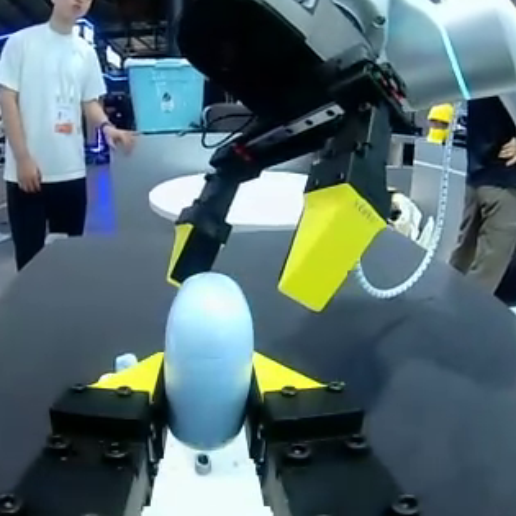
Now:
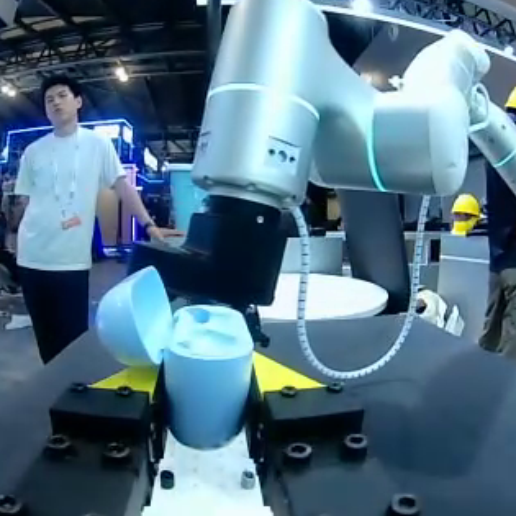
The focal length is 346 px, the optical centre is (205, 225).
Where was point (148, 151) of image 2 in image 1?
[110, 49]
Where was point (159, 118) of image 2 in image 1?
[123, 16]
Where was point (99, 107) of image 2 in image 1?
hidden
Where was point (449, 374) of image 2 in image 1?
[433, 308]
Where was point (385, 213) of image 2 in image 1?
hidden
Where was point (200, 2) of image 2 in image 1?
out of view
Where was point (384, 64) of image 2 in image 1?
out of view
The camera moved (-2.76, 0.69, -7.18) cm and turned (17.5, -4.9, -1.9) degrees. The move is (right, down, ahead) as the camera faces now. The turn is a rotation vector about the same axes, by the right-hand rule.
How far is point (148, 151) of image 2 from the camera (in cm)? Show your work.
In image 1: (110, 49)
Lens distortion: too large to triangulate
Depth by eye ≈ 572.3 cm
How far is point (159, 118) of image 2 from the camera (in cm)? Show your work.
In image 1: (123, 16)
Lens distortion: too large to triangulate
Depth by eye ≈ 570.7 cm
